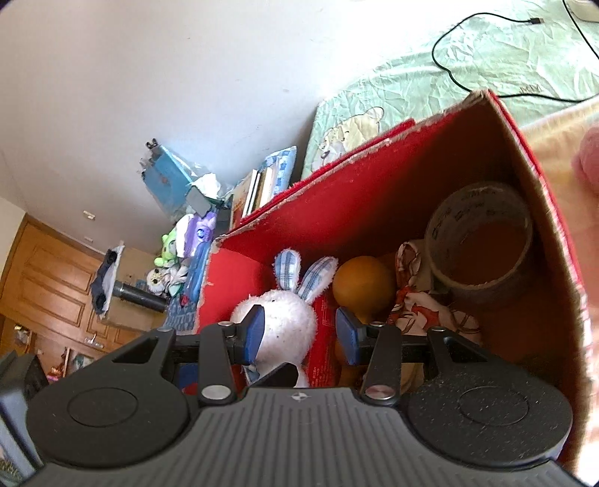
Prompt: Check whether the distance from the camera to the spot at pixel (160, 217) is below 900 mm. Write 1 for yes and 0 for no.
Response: 0

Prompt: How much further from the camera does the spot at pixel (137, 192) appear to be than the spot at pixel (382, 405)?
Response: 973 mm

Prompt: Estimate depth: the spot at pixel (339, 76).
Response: 505 mm

